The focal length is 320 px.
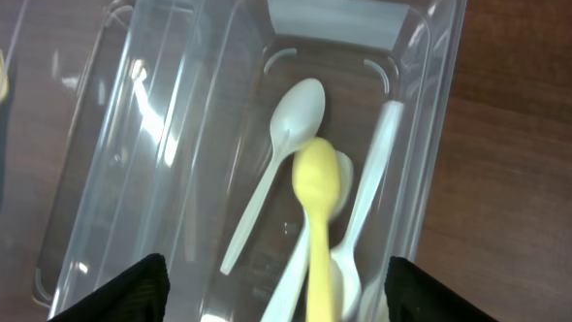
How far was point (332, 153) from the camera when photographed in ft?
0.738

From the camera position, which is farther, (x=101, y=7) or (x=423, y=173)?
(x=101, y=7)

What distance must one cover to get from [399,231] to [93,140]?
0.896ft

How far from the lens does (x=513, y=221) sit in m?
0.226

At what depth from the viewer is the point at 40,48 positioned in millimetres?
296

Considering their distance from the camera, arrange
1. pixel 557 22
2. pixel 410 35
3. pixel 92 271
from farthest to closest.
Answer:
pixel 92 271, pixel 557 22, pixel 410 35

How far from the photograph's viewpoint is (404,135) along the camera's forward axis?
24.0 cm

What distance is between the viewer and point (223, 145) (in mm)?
261

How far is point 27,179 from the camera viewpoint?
28.8 centimetres

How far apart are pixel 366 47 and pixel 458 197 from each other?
130mm

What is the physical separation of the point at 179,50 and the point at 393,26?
0.582 feet

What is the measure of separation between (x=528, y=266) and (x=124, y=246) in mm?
312

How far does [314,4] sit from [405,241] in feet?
0.581

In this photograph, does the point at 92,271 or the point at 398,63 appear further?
the point at 92,271

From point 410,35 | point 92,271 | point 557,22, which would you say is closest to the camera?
point 410,35

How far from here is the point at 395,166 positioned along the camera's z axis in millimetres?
240

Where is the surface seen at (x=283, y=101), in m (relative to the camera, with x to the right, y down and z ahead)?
(-0.002, -0.047, 0.248)

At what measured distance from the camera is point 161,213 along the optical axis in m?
0.266

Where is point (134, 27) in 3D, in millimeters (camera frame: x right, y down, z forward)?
(-139, -122, 280)

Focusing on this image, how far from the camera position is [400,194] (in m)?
0.238

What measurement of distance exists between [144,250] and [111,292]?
221 mm

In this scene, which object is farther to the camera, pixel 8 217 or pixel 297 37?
pixel 8 217

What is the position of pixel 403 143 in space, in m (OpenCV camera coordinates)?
(0.089, -0.014, 0.240)
